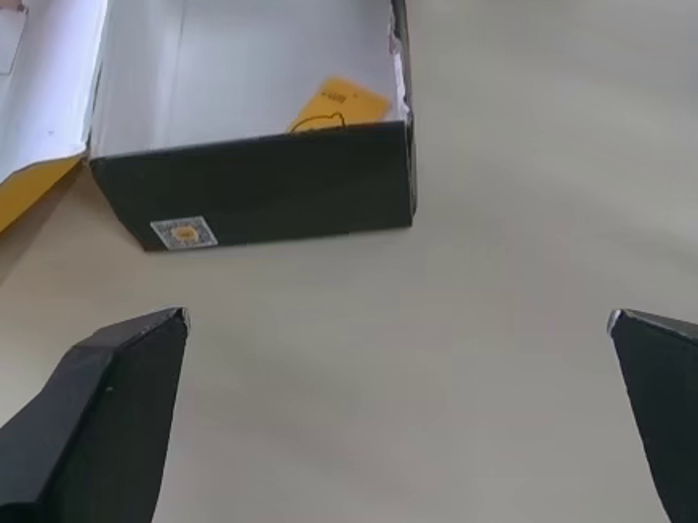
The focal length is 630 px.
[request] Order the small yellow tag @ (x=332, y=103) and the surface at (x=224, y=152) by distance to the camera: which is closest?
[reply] surface at (x=224, y=152)
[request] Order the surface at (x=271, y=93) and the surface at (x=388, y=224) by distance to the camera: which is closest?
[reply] surface at (x=388, y=224)
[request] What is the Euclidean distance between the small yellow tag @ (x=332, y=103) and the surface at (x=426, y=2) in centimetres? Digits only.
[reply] 10.5
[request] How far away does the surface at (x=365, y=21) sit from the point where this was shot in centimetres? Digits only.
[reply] 33.9
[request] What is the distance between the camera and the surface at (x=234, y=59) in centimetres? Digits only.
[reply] 33.5
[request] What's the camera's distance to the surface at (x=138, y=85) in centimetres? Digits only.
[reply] 30.7
